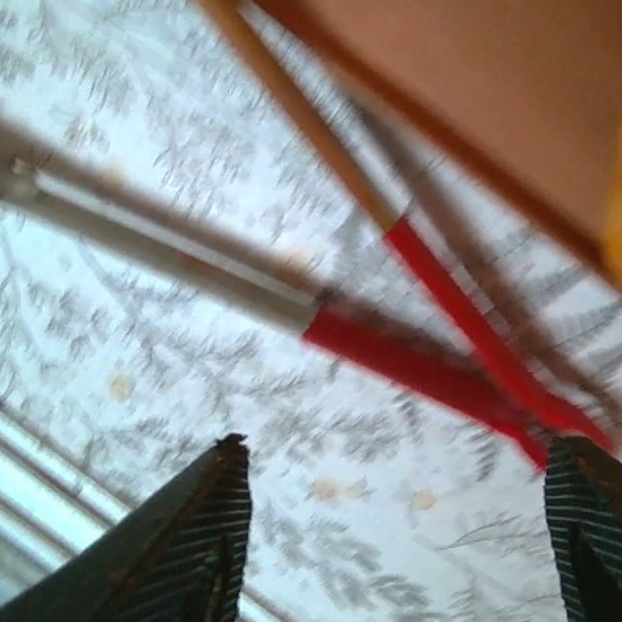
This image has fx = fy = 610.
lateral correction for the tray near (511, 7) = Right
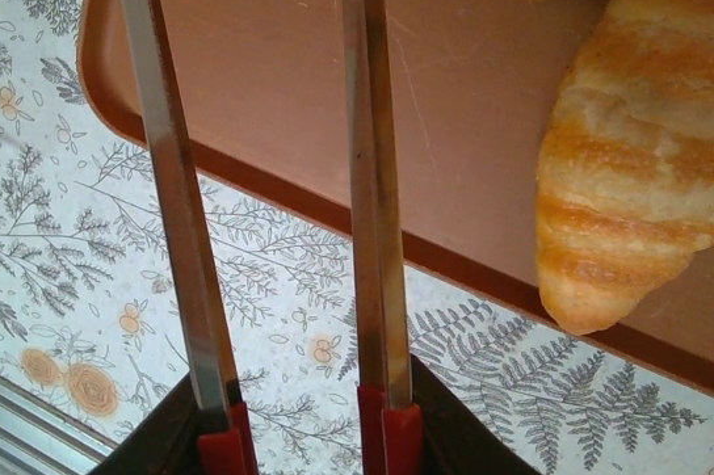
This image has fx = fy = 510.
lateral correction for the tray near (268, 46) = Left
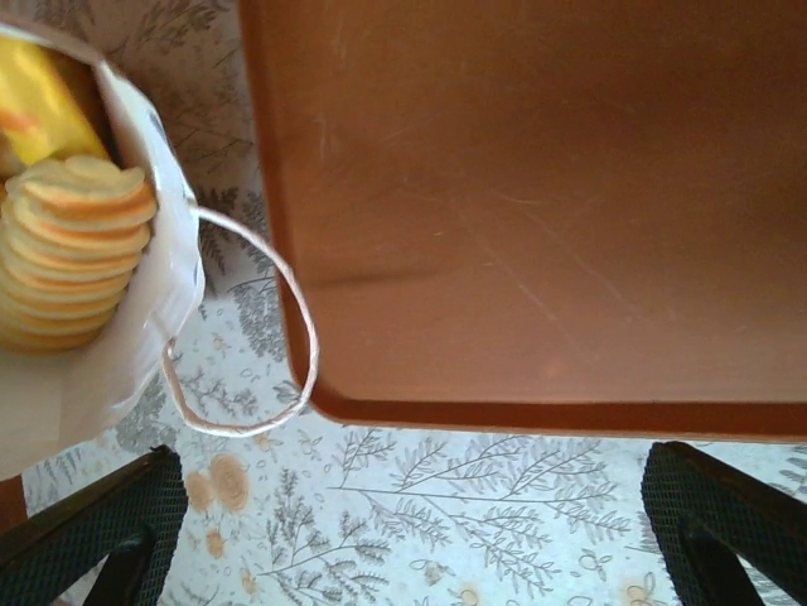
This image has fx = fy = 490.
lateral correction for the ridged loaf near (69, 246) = Left
